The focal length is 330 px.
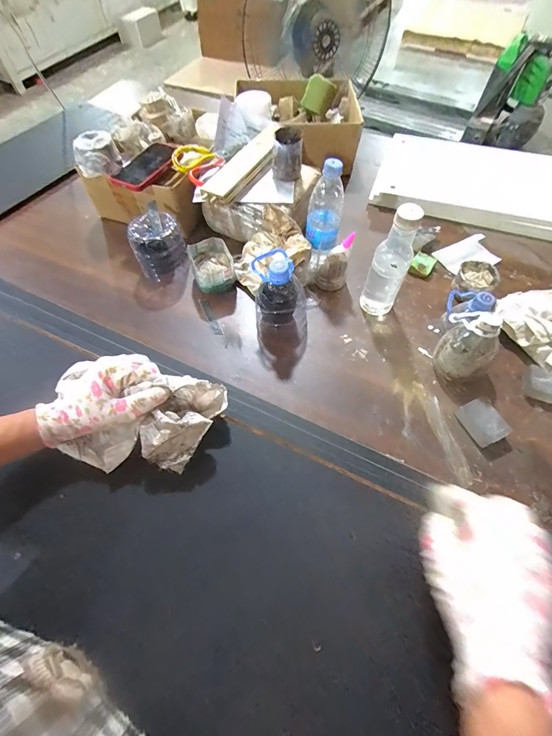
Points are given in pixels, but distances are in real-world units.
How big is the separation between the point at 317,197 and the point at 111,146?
0.439 meters

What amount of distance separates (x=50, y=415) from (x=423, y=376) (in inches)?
22.00

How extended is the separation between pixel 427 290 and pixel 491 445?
0.333 metres

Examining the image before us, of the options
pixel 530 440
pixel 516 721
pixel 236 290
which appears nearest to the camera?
pixel 516 721

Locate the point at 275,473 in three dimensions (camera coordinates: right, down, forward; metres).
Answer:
(0.000, 0.120, 0.375)

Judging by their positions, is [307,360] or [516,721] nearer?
[516,721]

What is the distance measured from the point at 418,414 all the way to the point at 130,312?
57.4 centimetres

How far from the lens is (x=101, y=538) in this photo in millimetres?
344

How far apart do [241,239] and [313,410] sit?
45.5 cm

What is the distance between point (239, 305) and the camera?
26.25 inches

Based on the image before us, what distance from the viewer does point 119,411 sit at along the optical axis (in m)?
0.345

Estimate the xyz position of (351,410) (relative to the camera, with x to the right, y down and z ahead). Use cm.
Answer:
(12.8, 7.2, 56.0)

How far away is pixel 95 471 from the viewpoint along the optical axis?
36.8cm

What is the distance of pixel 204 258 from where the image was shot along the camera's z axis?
2.277 feet

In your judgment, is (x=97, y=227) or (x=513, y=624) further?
(x=97, y=227)

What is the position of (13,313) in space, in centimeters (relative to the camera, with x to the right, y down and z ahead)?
(-38.3, -7.9, 48.0)

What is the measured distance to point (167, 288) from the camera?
69.2cm

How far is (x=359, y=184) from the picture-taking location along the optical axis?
863mm

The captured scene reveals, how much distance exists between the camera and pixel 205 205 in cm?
70.3

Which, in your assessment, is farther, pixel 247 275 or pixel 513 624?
pixel 247 275

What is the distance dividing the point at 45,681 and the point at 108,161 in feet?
2.704

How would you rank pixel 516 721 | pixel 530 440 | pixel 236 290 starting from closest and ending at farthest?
pixel 516 721, pixel 530 440, pixel 236 290

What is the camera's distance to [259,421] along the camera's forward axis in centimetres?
40.6
